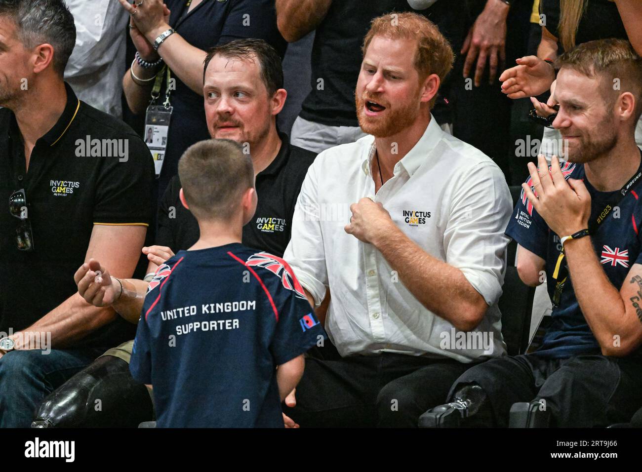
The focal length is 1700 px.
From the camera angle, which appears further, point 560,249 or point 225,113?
point 225,113

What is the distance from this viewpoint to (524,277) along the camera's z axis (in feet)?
20.4

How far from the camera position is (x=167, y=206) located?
24.1ft

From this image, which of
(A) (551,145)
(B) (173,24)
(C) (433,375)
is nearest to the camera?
(C) (433,375)

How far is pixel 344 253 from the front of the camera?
255 inches

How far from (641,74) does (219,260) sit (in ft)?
5.98

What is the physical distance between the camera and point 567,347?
5941mm

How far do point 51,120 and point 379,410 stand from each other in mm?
2158

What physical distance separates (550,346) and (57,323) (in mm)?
1985

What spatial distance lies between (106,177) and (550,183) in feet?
6.65

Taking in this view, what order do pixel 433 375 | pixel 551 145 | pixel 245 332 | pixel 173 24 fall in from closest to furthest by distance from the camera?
1. pixel 245 332
2. pixel 433 375
3. pixel 551 145
4. pixel 173 24

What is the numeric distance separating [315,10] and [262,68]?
474mm

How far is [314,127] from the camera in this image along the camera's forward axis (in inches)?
315

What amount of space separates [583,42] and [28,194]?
92.2 inches

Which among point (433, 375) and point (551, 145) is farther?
point (551, 145)

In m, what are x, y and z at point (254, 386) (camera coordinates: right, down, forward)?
(-0.19, 0.44, 4.94)

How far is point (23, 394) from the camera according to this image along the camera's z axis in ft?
20.4

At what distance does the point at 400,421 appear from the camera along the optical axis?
18.7 feet

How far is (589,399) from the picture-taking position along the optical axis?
537 cm

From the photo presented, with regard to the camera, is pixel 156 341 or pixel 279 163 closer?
pixel 156 341

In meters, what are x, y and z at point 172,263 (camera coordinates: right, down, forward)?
(-0.45, 0.08, 5.14)

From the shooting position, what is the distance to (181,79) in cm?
814

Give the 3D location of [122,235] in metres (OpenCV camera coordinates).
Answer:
(-0.81, 0.00, 6.93)
